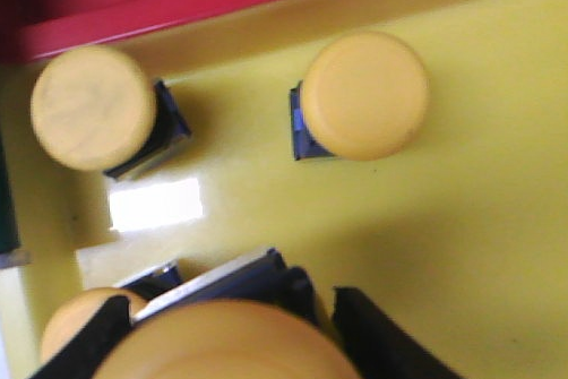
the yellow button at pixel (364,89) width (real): 3.8 cm.
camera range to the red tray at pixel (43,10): 24.8 cm.
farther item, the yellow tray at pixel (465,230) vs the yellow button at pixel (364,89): The yellow tray.
